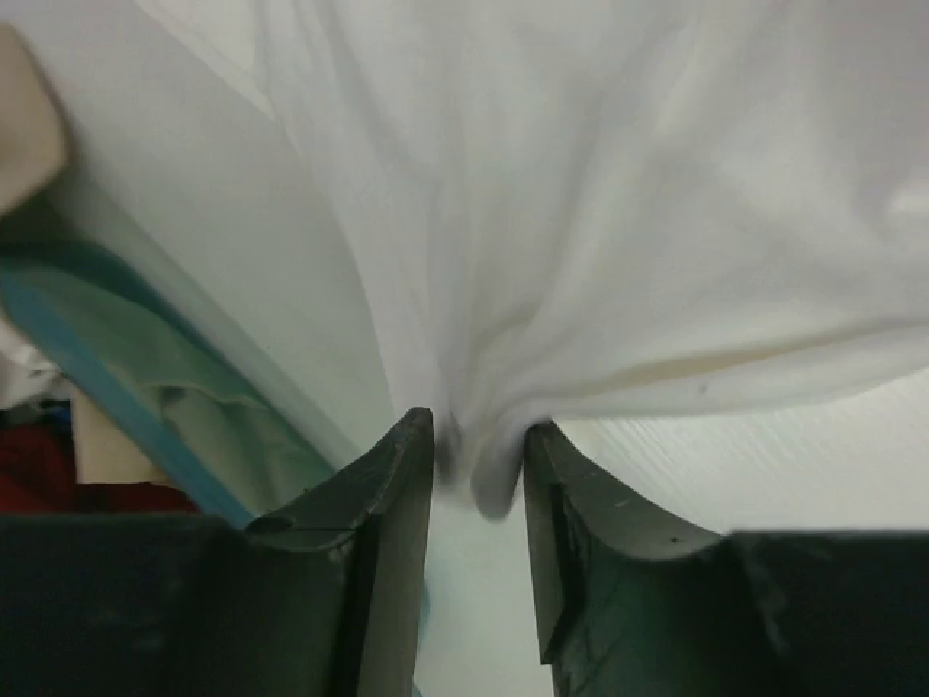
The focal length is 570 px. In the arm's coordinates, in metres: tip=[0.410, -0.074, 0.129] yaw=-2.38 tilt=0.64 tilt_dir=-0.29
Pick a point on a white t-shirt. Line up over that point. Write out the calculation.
White t-shirt: pixel (610, 218)
Going straight down, the gripper lands at: (542, 344)
Gap right in the picture ≈ 0.019 m
Gap up in the picture ≈ 0.044 m
Picture right, in the arm's axes = (cos(yaw), sin(yaw)) = (cos(-2.38), sin(-2.38)) = (-0.724, -0.690)
Picture up, in the arm's axes = (-sin(yaw), cos(yaw)) = (0.690, -0.724)
Move = gap right * picture right + gap up * picture up = 0.019 * (-0.724, -0.690) + 0.044 * (0.690, -0.724) = (0.017, -0.045) m
Target = tip + move = (0.410, -0.074) + (0.017, -0.045) = (0.427, -0.119) m
Length of the move = sqrt(0.017^2 + (-0.045)^2) = 0.048 m
Lined up before the move (within 0.02 m)? 0.048 >= 0.02, so no
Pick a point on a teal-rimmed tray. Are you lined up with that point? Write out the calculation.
Teal-rimmed tray: pixel (87, 365)
Going straight down, the gripper lands at: (542, 344)
Gap right in the picture ≈ -0.178 m
Gap up in the picture ≈ -0.013 m
Picture right, in the arm's axes = (cos(yaw), sin(yaw)) = (cos(-2.38), sin(-2.38)) = (-0.724, -0.690)
Picture up, in the arm's axes = (-sin(yaw), cos(yaw)) = (0.690, -0.724)
Move = gap right * picture right + gap up * picture up = -0.178 * (-0.724, -0.690) + (-0.013) * (0.690, -0.724) = (0.120, 0.132) m
Target = tip + move = (0.410, -0.074) + (0.120, 0.132) = (0.530, 0.058) m
Length of the move = sqrt(0.120^2 + 0.132^2) = 0.178 m
Lined up (within 0.02 m)? 0.178 >= 0.02, so no
